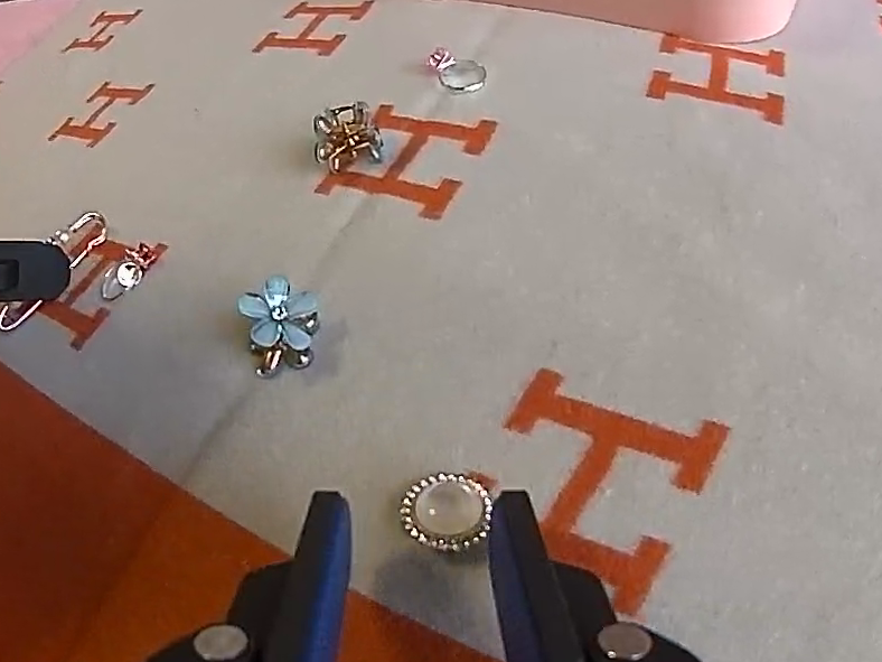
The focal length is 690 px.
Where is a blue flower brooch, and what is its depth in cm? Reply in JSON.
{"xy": [278, 323], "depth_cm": 16.4}
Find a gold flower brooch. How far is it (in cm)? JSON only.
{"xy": [344, 136], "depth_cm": 20.2}
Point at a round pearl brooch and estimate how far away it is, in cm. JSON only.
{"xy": [446, 511], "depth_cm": 13.8}
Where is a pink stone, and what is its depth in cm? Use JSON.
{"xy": [460, 73], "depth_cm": 22.9}
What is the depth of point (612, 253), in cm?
16.8
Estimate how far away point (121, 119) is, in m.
0.276
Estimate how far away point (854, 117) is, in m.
0.176
